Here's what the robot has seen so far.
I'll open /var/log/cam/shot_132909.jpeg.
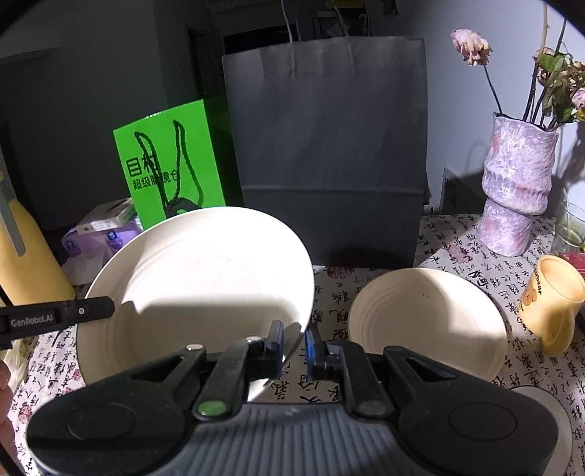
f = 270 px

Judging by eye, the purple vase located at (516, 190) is 31.6 centimeters from the camera.
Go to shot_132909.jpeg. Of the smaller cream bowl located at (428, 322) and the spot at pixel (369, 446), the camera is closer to the spot at pixel (369, 446).
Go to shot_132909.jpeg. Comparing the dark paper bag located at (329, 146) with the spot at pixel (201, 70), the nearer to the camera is the dark paper bag located at (329, 146).
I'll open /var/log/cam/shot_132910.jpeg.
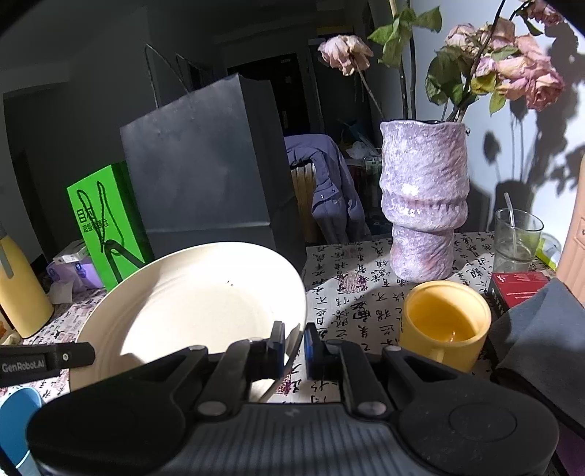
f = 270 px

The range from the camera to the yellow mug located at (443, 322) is 29.0 centimeters.
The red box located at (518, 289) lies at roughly 28.1 centimeters from the camera.
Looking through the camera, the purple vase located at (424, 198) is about 31.7 centimeters away.
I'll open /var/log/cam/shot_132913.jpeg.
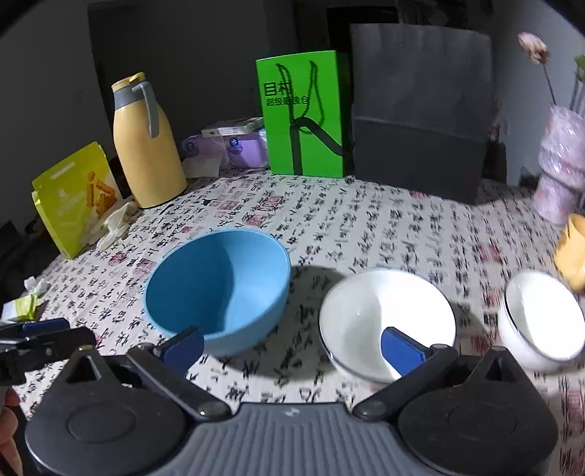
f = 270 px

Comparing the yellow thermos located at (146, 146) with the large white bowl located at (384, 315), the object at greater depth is the yellow thermos.
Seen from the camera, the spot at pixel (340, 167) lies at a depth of 54.0 centimeters.
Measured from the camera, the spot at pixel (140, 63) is 210.7 centimeters away.
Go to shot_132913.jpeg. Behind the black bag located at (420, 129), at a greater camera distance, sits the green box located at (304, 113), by 8.4 centimeters.
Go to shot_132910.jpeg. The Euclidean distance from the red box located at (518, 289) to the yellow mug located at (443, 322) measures 13.8 centimeters.
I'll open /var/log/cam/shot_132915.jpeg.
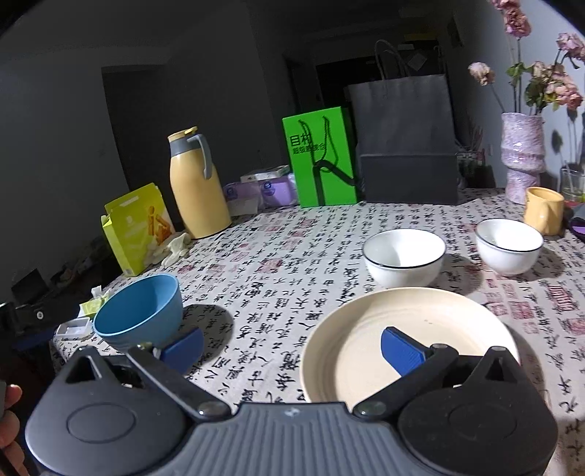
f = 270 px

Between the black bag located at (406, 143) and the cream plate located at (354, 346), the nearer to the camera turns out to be the cream plate.
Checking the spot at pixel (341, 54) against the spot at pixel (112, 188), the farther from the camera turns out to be the spot at pixel (341, 54).
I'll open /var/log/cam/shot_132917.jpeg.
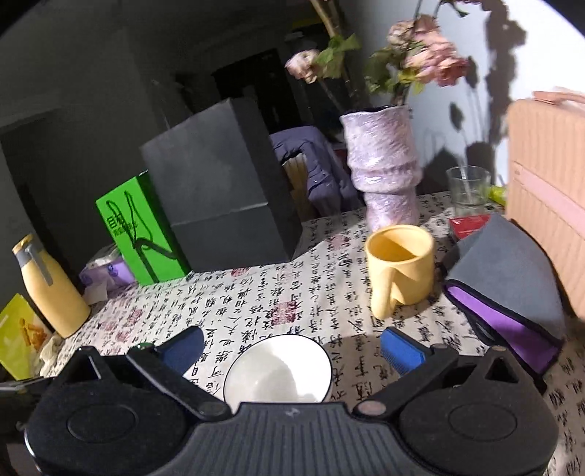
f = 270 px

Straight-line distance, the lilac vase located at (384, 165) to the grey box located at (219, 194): 30.5 centimeters.
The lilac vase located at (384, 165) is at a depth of 42.3 centimeters.
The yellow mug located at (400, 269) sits 32.2 centimeters from the camera.
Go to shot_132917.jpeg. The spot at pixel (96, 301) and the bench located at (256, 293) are 59.4 centimeters apart.
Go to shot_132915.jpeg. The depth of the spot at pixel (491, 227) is 35.8 centimeters.
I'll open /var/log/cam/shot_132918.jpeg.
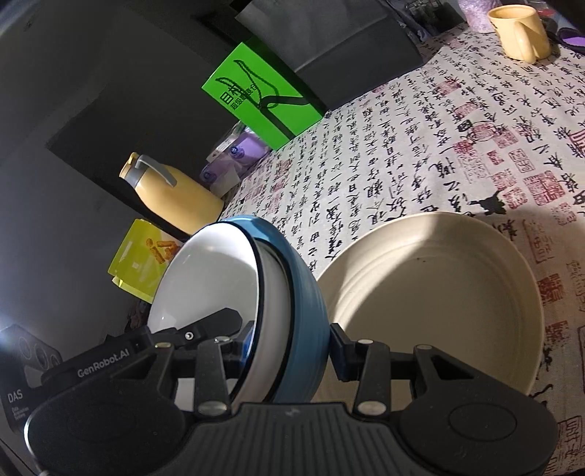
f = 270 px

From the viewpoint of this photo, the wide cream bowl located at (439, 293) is 18.8 centimeters away.
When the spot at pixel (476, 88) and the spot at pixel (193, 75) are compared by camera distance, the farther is the spot at pixel (193, 75).
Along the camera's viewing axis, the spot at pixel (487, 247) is 15.4 centimeters out.
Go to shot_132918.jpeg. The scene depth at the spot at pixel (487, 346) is 14.1 centimeters.
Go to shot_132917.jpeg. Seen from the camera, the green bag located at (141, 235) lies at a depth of 59.3 centimeters.
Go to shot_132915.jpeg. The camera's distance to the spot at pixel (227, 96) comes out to 260.5 centimeters.
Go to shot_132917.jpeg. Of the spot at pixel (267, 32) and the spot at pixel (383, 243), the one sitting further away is the spot at pixel (267, 32).
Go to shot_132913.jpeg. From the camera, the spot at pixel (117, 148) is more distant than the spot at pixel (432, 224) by 9.0 centimeters.
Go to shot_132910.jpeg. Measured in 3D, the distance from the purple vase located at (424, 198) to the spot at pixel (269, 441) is 34.4 centimeters.
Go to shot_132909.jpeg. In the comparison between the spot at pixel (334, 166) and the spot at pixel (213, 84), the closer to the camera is the spot at pixel (334, 166).
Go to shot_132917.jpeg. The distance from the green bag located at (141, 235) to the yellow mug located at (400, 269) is 58.1 centimeters.
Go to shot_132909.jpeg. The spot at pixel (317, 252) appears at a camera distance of 41.9 centimeters.
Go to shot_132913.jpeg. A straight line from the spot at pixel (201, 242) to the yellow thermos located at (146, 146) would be 35.9 centimeters long.
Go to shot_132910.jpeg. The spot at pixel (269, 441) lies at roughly 4.7 centimeters from the camera.
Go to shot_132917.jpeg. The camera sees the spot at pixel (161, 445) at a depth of 4.1 centimeters.
